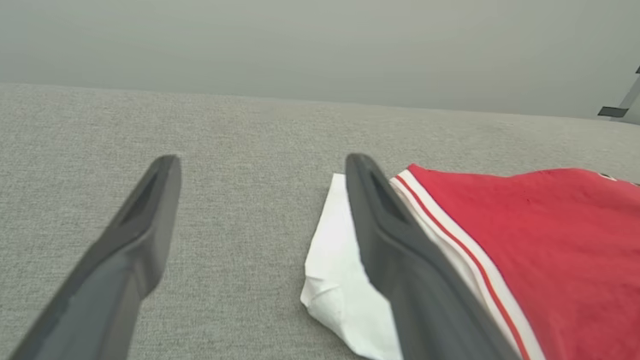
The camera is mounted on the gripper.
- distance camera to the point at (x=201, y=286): 22.0 cm
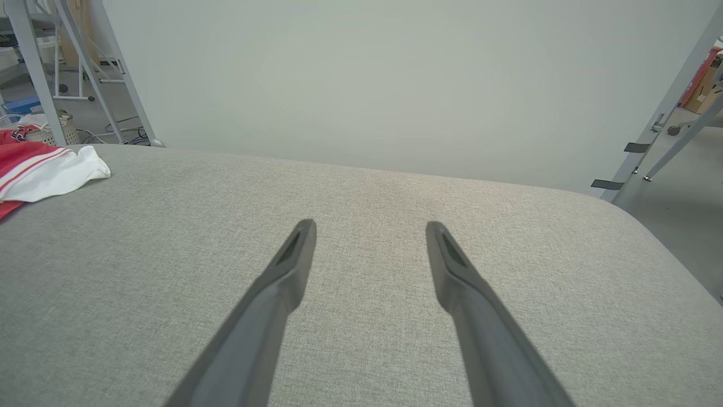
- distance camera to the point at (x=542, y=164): 60.4 cm
